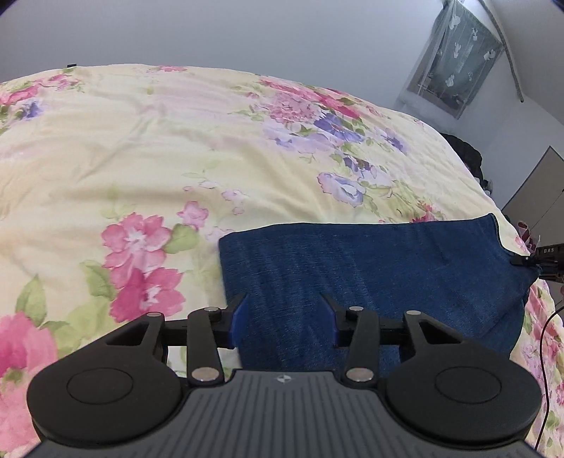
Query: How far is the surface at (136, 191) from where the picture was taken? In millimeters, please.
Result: 248 millimetres
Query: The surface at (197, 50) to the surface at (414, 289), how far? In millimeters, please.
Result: 1717 millimetres
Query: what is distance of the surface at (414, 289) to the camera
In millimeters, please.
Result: 273 millimetres
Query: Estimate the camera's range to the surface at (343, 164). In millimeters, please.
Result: 404 millimetres
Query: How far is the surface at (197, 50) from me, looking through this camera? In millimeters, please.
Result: 1275 millimetres
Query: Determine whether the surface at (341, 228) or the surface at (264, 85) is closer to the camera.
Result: The surface at (341, 228)
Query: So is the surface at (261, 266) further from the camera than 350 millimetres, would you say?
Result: No
